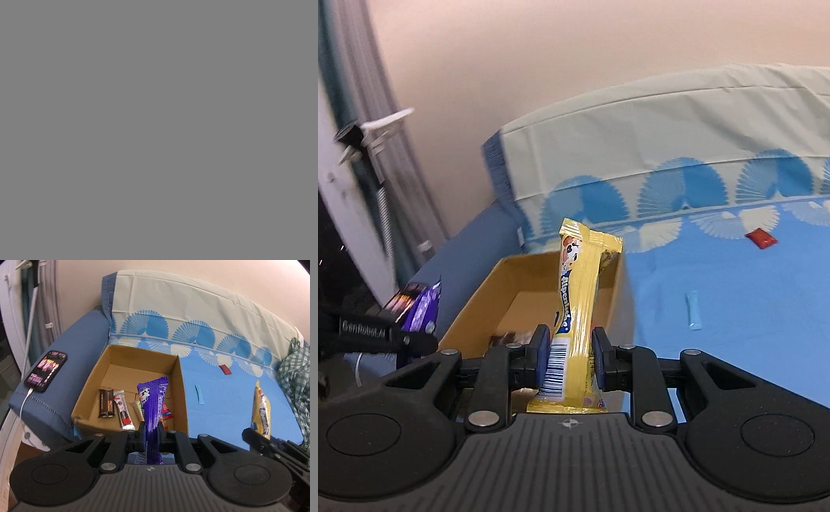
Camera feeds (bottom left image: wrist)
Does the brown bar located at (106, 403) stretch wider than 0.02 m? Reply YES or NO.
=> YES
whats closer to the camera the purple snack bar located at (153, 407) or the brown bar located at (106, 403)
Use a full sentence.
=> Between the purple snack bar located at (153, 407) and the brown bar located at (106, 403), the one that comes first in depth is the purple snack bar.
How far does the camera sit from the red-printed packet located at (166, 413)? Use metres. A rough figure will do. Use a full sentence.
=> Looking through the camera, the red-printed packet located at (166, 413) is about 0.45 m away.
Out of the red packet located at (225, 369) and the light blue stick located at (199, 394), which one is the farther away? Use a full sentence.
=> Of the red packet located at (225, 369) and the light blue stick located at (199, 394), the one with the larger depth is the red packet.
